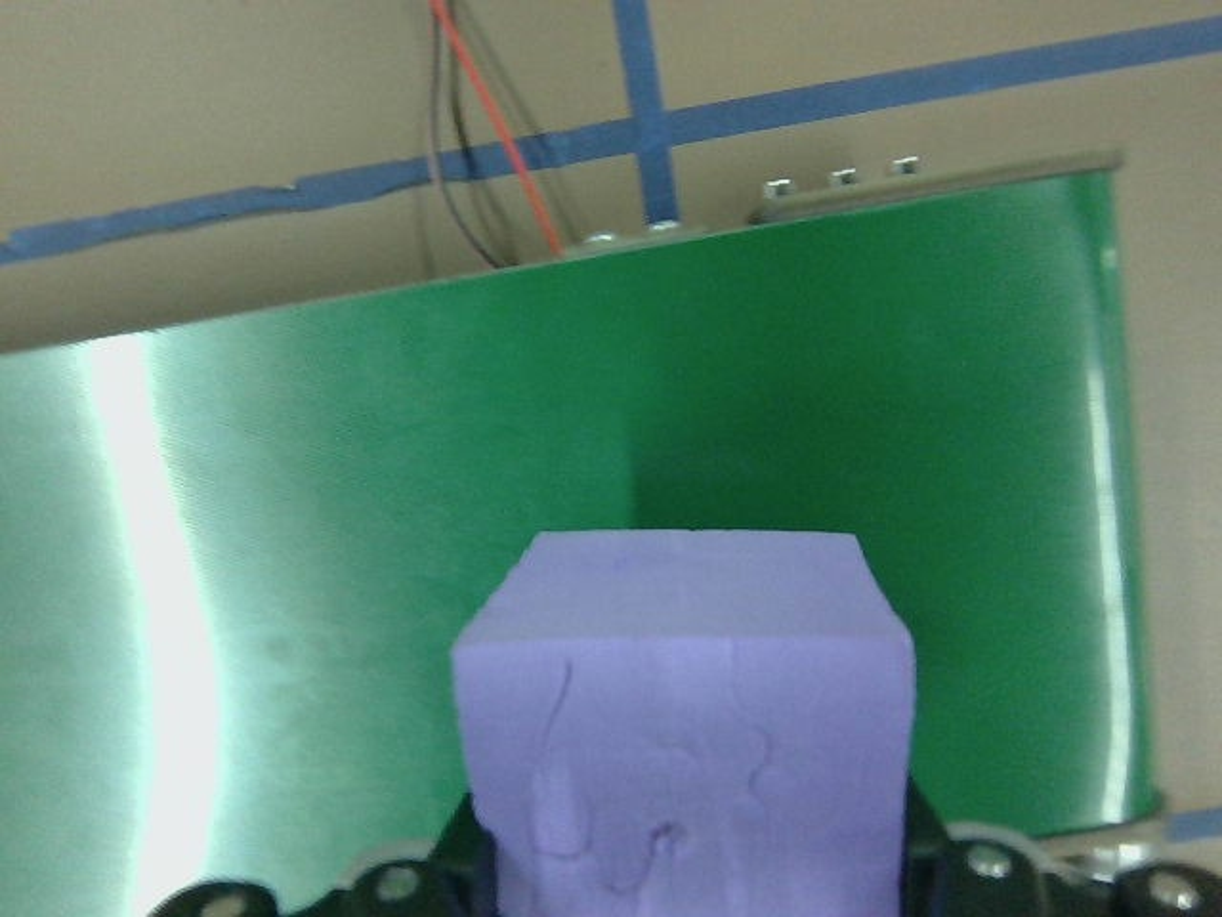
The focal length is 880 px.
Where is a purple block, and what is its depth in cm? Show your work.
Location: (684, 702)
Opposite edges: (461, 724), (909, 724)
Apparent size = 909 - 461 = 448 px
Physical size ≈ 6.2 cm
Depth = focal length * physical size / apparent size = 880 * 6.2 / 448 = 12.2 cm
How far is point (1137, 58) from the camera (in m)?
0.25
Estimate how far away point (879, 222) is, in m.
0.18
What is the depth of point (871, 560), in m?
0.19
